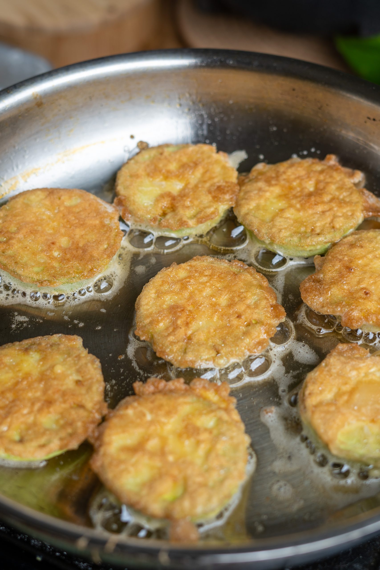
Is the fried zucchini slice near (173, 450) less than 0.6 metres out from the lens?
Yep

does the camera sit more than 0.5 metres from the oil bubble near (228, 235)
Nope

What's the distance to the surface at (345, 471) from the camera position? A rough figure will do.
Approximately 0.29 metres

Give me the depth of the surface at (129, 481). A rough figure will do.
Approximately 0.28 metres

